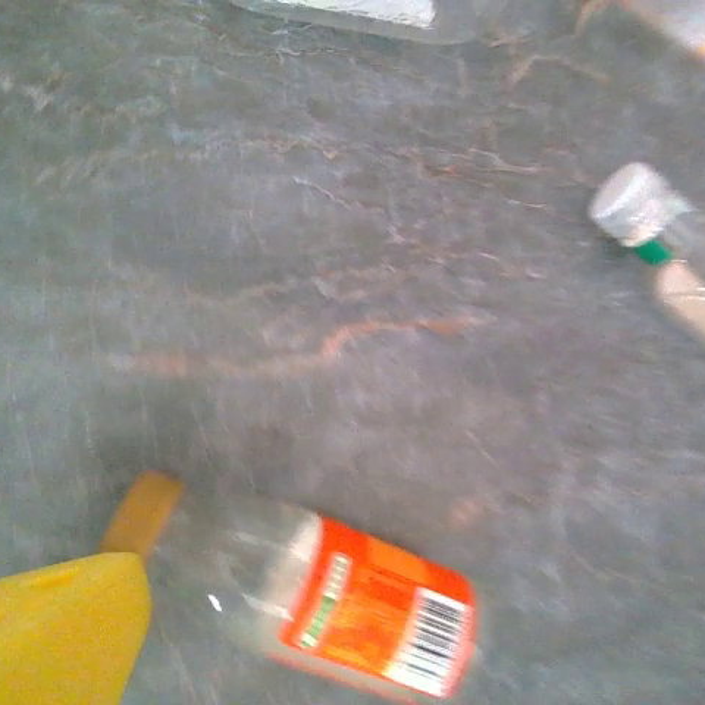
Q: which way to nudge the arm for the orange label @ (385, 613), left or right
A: left
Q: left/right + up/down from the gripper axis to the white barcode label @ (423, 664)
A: left by 0.2 centimeters, down by 13.9 centimeters
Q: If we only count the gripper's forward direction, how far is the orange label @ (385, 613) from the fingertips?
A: 8.9 centimeters
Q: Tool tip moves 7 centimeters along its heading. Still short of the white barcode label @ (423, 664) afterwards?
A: yes
